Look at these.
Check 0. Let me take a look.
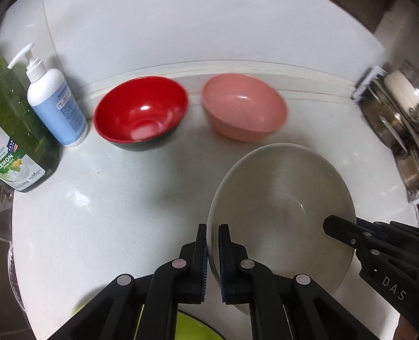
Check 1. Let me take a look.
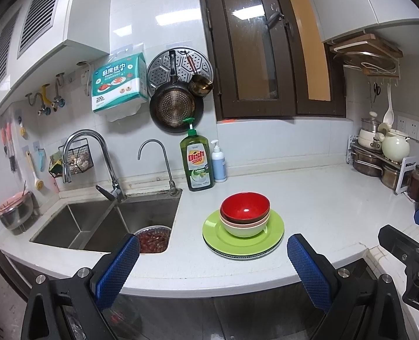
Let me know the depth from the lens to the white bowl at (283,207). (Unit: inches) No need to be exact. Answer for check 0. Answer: Somewhere near 6 inches.
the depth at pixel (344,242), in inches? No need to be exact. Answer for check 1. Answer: It's roughly 13 inches from the lens.
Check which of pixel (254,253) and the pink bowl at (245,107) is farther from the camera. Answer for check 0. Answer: The pink bowl at (245,107), by depth.
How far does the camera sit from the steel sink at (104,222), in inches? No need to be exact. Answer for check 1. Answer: About 25 inches from the camera.
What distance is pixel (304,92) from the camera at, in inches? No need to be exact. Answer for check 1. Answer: About 30 inches.
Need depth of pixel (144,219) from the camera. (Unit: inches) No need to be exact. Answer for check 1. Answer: Looks like 30 inches.
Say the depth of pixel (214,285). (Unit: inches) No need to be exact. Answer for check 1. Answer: About 12 inches.
